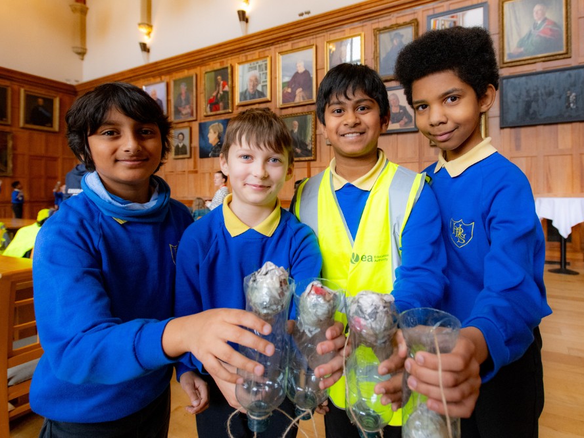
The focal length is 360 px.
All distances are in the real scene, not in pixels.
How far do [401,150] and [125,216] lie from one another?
7.15 meters

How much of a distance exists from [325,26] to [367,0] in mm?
1050

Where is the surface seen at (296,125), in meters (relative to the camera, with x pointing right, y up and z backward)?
(0.12, 2.22, -8.57)

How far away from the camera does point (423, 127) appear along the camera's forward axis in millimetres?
1295

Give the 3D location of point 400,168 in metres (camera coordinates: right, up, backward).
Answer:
(0.41, 0.19, -1.35)

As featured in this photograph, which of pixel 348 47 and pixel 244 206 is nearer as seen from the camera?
pixel 244 206

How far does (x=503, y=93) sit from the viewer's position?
21.7 ft

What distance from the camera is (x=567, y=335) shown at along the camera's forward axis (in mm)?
3692

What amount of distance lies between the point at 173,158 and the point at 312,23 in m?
5.46

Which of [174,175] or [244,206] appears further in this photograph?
[174,175]

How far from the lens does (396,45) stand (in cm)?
742

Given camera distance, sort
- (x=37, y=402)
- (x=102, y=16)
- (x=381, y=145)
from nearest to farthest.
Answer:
(x=37, y=402), (x=381, y=145), (x=102, y=16)

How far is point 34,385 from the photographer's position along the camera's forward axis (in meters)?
1.18

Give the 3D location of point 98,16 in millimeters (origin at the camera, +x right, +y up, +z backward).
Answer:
(-6631, 6950, -12495)

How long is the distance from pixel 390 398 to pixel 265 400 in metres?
0.28

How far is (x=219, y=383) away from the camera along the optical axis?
2.91ft

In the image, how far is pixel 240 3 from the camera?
9.33m

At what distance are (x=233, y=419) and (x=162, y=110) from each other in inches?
44.7

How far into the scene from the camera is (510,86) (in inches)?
256

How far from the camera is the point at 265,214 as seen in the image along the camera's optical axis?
4.25 feet

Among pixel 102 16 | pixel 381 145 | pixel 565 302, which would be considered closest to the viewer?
pixel 565 302

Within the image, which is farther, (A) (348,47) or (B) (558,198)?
(A) (348,47)

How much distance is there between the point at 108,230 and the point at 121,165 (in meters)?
0.21
